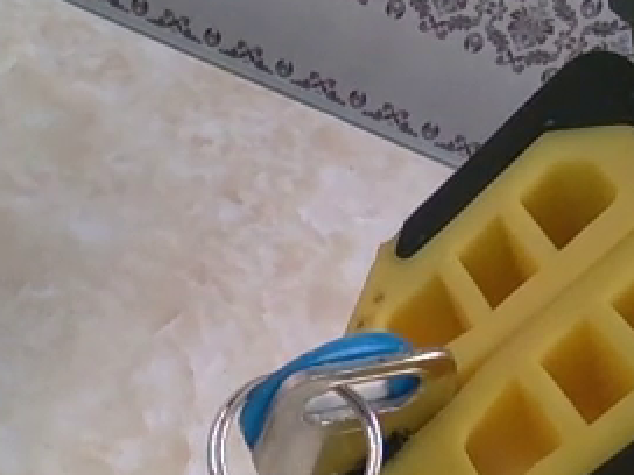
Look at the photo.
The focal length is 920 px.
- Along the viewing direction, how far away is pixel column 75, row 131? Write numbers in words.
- five hundred twenty-three millimetres
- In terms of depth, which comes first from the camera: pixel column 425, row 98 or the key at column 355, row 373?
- the key at column 355, row 373
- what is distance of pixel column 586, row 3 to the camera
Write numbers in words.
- six hundred twenty millimetres
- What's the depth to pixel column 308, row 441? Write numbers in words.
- one hundred five millimetres
